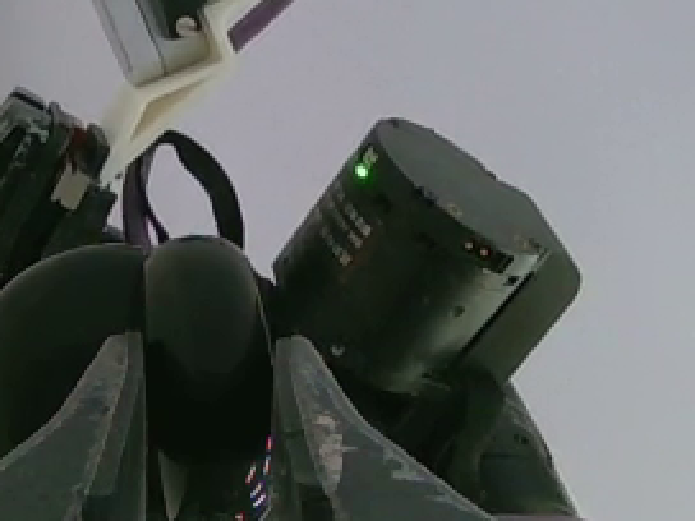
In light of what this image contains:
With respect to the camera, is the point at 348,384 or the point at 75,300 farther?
the point at 348,384

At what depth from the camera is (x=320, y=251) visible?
269mm

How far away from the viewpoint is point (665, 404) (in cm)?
96.1

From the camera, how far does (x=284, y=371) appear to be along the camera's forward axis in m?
0.124

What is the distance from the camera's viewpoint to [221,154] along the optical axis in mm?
883

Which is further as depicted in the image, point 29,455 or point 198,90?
point 198,90

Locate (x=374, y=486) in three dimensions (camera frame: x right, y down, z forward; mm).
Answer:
(2, 20, 91)

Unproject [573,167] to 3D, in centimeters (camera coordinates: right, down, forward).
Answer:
(20.5, -8.7, 94.7)

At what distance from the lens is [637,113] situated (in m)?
0.961

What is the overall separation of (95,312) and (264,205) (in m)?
0.736

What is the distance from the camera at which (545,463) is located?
1.071 feet

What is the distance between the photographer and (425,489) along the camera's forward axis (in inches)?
3.60

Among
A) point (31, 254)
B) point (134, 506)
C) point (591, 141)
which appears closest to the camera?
point (134, 506)

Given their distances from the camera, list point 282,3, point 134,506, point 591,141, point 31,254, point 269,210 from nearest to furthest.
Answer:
point 134,506 < point 31,254 < point 282,3 < point 269,210 < point 591,141

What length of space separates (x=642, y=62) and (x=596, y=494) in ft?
1.314

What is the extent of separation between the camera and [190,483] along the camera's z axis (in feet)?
0.476

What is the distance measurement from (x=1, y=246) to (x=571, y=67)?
2.573ft

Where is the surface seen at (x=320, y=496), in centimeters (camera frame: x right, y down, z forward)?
(-0.3, 2.0, 8.8)

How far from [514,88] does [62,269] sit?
819mm

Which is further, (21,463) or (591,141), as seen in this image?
(591,141)

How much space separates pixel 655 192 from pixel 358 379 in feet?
2.445

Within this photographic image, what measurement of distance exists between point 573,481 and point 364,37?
1.463ft

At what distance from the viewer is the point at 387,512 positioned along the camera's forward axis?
8.5 cm
